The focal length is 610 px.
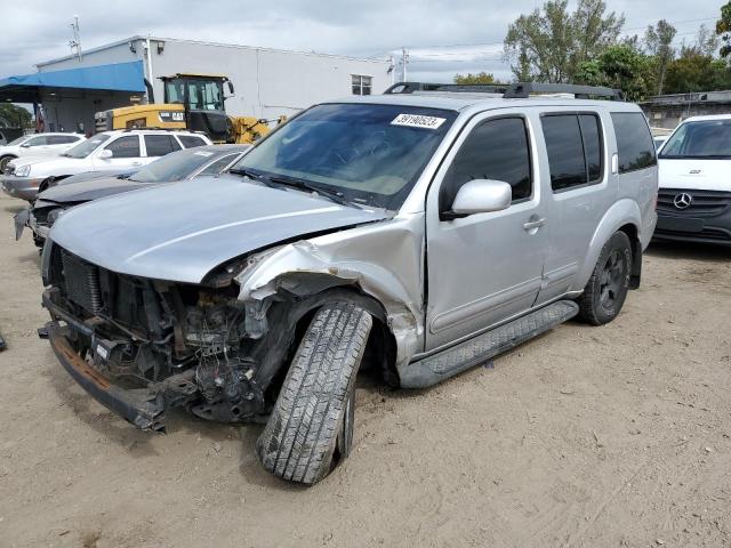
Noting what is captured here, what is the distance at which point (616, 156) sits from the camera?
4.89 metres

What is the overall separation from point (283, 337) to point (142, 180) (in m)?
5.28

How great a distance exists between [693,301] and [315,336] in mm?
4841

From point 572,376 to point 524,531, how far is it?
71.7 inches

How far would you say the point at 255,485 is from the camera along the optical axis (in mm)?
2959

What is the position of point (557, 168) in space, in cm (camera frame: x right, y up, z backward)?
(134, 74, -425)

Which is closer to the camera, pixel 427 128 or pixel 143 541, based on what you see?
pixel 143 541

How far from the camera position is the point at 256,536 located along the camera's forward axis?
2617mm

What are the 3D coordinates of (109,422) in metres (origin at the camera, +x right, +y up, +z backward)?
(-1.48, -0.86, -3.51)

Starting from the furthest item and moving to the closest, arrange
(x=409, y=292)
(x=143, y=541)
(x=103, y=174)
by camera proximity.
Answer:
1. (x=103, y=174)
2. (x=409, y=292)
3. (x=143, y=541)

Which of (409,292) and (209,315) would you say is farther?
(409,292)

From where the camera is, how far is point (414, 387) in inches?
134

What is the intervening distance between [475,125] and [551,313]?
1.64 m

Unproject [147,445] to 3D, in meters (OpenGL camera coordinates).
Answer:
(-1.18, -0.93, -3.29)

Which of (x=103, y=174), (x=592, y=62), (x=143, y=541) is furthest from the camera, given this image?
(x=592, y=62)

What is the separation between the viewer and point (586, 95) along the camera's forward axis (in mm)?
5141

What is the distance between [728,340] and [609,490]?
275 cm

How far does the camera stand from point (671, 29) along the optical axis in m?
61.0

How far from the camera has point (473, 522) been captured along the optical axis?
274 centimetres

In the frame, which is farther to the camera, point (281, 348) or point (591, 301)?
point (591, 301)

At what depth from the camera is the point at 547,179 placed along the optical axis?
4.10 m

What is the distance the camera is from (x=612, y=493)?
2965 mm

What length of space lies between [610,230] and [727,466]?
213cm
